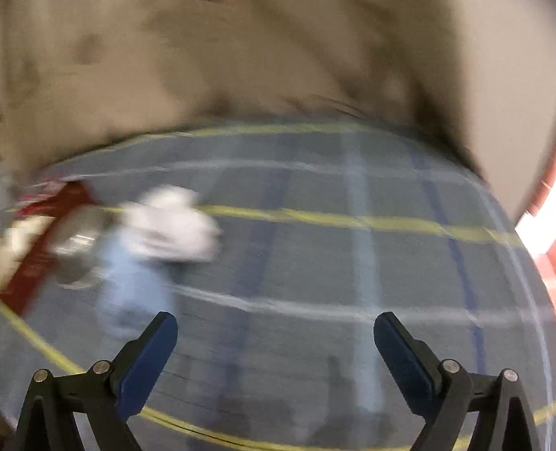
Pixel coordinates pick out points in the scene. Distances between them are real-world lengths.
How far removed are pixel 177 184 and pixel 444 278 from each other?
1.160 ft

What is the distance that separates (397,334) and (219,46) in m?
0.440

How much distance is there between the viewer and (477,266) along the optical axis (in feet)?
0.643

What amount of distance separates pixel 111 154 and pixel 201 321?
19.75 inches

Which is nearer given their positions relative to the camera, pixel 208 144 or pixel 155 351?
pixel 155 351

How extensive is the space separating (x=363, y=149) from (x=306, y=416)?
0.358m

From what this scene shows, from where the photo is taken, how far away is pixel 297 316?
18.1cm

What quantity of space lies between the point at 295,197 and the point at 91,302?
0.259 meters

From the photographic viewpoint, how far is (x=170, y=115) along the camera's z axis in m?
0.443

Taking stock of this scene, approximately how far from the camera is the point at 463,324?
6.07 inches

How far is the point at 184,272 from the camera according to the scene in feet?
0.715

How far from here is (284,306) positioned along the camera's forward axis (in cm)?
18.9

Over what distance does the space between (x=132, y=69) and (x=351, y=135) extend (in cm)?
44.6

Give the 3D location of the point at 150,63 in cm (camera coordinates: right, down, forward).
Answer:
(-24.1, -31.8, 35.6)

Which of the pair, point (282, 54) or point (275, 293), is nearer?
point (275, 293)

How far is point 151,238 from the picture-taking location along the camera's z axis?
0.606ft

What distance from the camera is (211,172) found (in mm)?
350

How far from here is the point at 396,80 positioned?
0.372 meters

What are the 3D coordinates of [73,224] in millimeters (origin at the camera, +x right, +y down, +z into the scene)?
(-251, -7, 229)

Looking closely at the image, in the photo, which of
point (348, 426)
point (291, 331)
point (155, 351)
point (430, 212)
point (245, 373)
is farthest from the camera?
point (430, 212)

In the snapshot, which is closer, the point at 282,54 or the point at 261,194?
the point at 261,194

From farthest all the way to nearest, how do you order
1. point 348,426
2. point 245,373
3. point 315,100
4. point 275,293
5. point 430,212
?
1. point 315,100
2. point 430,212
3. point 275,293
4. point 245,373
5. point 348,426

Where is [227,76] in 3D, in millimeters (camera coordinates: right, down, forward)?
(-89, -270, 382)
